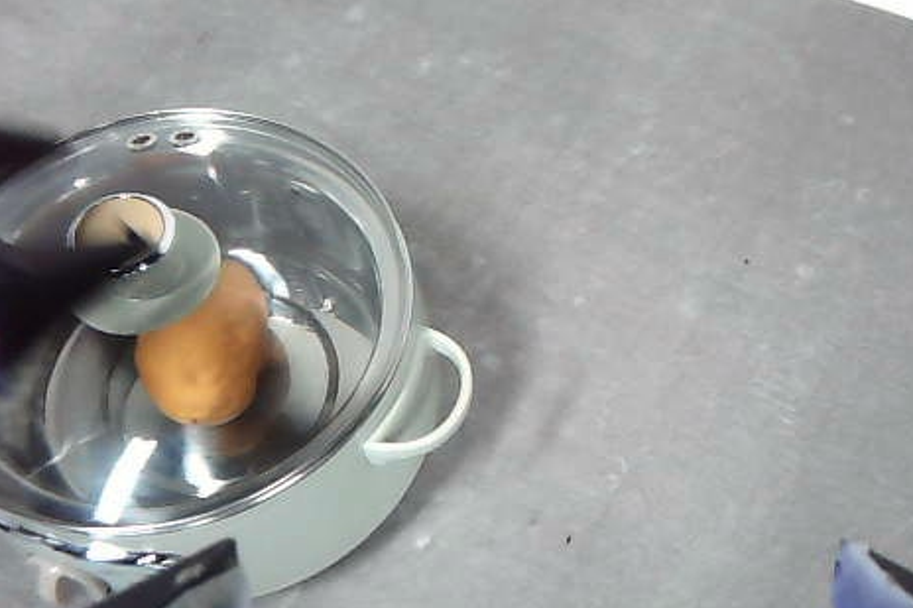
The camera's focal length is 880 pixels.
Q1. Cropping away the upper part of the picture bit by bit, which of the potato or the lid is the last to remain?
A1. the potato

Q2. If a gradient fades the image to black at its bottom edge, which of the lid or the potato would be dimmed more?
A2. the potato

